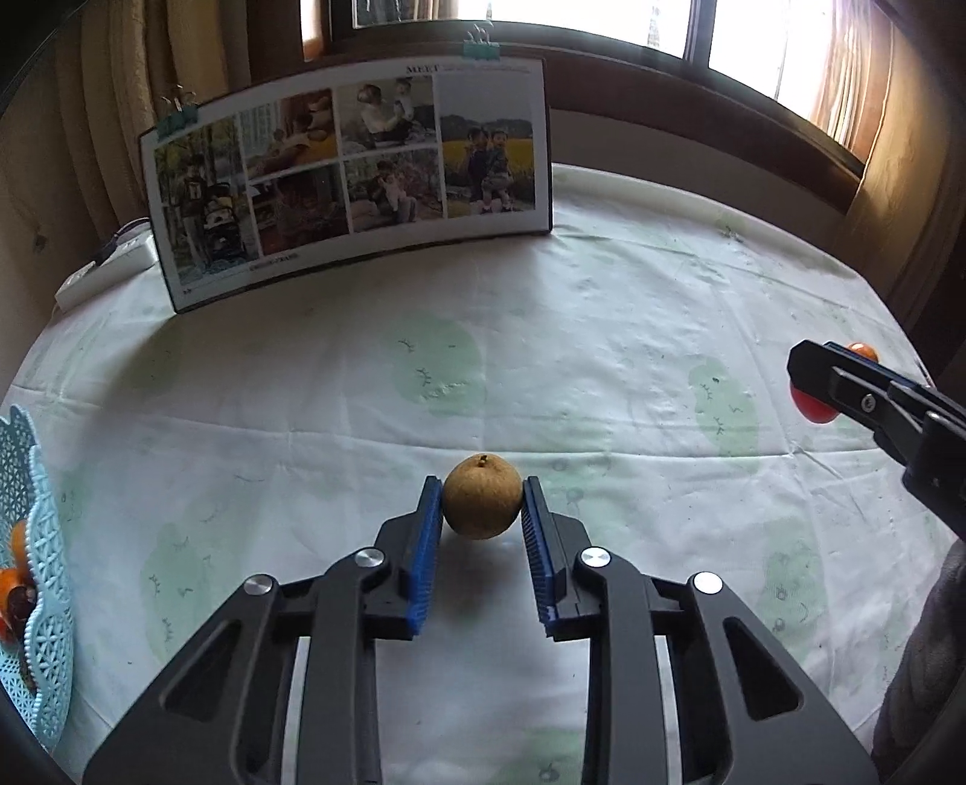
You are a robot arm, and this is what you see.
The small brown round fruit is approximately 2.4 centimeters in width.
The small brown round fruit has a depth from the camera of 10.5 centimeters.
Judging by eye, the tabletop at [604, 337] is 19.1 centimeters from the camera.
